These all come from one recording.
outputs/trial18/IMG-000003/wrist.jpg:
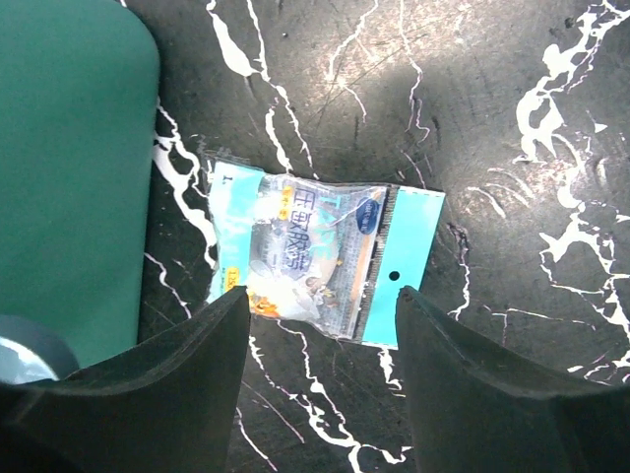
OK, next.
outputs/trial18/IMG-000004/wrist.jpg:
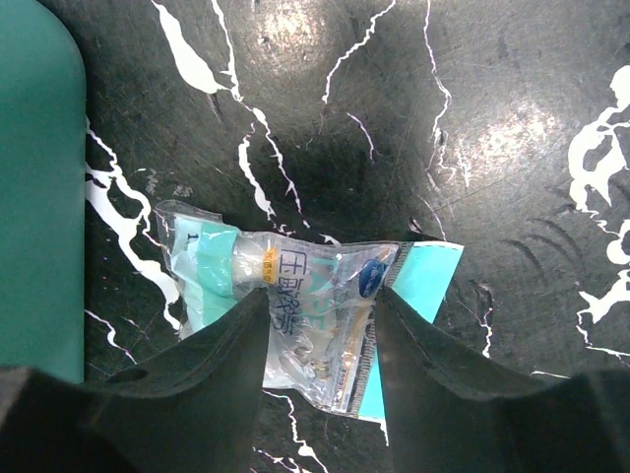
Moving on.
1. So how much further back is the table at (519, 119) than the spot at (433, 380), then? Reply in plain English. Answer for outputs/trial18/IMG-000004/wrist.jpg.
5.3 cm behind.
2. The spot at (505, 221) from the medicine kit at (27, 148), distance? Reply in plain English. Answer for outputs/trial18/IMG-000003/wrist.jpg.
About 17.2 cm.
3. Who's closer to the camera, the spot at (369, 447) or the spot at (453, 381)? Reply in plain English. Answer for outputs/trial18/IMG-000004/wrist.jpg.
Going with the spot at (453, 381).
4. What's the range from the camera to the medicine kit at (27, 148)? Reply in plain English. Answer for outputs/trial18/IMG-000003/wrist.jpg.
Looks like 12.2 cm.
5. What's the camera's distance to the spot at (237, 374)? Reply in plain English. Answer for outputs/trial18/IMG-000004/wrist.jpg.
That's 9.7 cm.
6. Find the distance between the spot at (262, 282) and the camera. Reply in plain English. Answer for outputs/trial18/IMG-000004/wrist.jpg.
It's 14.4 cm away.
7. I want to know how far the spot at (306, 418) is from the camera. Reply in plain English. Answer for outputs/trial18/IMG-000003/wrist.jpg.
Somewhere near 23.2 cm.
